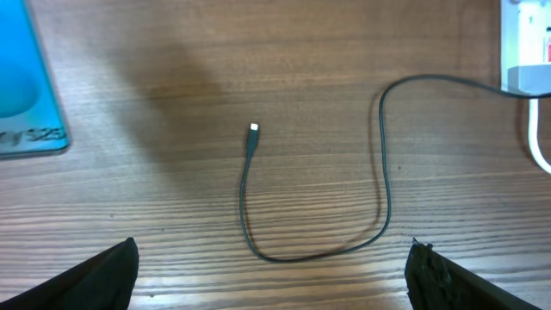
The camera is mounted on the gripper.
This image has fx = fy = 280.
Along the approach axis only, how far from the fingertips to the phone at (33,128)? Report lengths in centimeters. roughly 9.9 centimetres
How much should the claw move across and up or down to aim at the phone at (33,128)? Report lengths in centimeters. left: 15.8 centimetres, up: 1.1 centimetres
